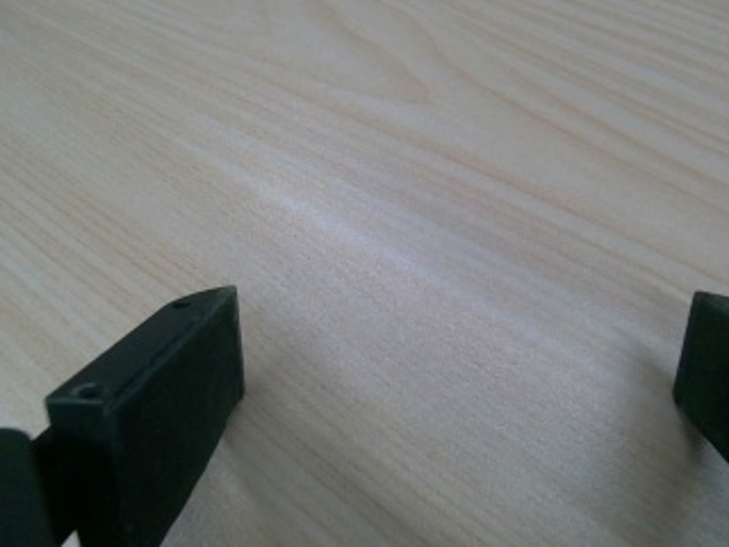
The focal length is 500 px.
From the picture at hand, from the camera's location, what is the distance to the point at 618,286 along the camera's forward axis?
0.11 metres

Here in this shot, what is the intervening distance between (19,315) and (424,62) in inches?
4.76

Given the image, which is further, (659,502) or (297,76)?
(297,76)

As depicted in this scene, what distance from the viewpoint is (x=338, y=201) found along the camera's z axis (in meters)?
0.12

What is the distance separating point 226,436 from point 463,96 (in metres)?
0.10

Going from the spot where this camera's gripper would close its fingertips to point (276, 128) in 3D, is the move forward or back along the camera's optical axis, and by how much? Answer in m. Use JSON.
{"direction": "forward", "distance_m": 0.025}

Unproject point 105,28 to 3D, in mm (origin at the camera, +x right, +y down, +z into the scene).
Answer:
(-80, -76, 161)

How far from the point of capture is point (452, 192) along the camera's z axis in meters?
0.12

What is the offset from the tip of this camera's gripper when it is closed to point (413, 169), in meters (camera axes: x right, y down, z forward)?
(-0.006, -0.033, 0.015)

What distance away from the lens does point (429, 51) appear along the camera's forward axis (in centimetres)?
14.7

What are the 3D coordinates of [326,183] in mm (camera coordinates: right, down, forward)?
(-9, -23, 126)

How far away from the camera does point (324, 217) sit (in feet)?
0.40

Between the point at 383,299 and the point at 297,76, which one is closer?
the point at 383,299

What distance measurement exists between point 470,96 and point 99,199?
3.96 inches

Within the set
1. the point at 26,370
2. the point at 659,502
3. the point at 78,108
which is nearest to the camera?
the point at 659,502

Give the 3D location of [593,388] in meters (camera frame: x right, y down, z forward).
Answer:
(0.046, 0.023, 0.096)

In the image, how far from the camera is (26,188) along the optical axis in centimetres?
13.2

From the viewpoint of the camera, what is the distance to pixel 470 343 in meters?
0.10

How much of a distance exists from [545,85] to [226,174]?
91mm

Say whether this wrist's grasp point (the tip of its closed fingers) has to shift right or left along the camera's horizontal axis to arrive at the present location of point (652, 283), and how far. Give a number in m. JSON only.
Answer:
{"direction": "right", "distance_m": 0.046}

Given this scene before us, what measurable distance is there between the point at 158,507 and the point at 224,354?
2.3 centimetres

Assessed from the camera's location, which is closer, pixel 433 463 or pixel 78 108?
pixel 433 463

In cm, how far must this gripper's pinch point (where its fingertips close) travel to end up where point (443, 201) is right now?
2.6

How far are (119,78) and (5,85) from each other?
3.2 centimetres

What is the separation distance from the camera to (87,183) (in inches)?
5.18

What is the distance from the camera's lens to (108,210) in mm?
127

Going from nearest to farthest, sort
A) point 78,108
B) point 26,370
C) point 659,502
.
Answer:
point 659,502, point 26,370, point 78,108
